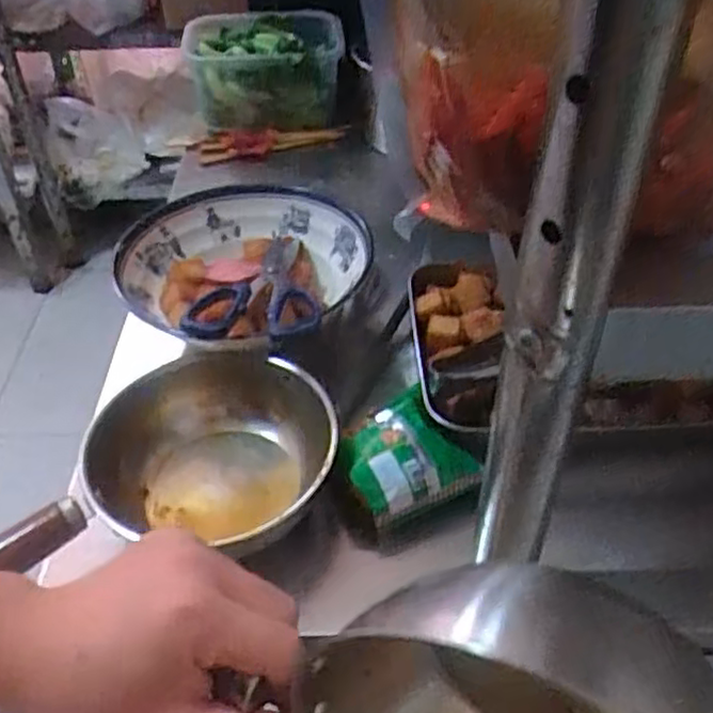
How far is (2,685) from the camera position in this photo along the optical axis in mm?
277

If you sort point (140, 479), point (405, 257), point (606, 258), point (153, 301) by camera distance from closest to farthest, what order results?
point (606, 258)
point (140, 479)
point (153, 301)
point (405, 257)

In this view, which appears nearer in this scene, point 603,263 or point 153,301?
point 603,263

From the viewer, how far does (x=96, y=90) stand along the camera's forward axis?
6.866ft

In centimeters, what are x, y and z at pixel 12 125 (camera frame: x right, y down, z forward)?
(-90.9, -61.0, 191.8)

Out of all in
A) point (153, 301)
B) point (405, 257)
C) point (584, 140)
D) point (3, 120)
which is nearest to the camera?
point (584, 140)

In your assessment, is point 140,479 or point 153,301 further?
point 153,301

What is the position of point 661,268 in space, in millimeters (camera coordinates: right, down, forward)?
(133, -38, 317)

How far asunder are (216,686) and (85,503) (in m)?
0.187

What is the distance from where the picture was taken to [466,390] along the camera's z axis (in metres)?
0.507

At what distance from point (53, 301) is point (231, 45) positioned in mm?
1261

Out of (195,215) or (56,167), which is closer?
(195,215)

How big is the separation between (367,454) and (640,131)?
12.14 inches

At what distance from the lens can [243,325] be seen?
556mm

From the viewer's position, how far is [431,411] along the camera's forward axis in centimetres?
50.5

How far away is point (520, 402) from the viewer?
1.019ft

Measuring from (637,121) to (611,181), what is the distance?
0.071 ft

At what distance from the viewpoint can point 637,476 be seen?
0.540 meters

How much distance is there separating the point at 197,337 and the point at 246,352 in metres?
0.035

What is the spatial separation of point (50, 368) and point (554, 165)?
1.692m

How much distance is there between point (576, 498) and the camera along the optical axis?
551 mm

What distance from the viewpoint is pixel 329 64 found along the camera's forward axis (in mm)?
853

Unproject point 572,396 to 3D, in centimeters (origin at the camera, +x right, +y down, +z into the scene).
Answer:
(8.9, 1.6, 29.8)
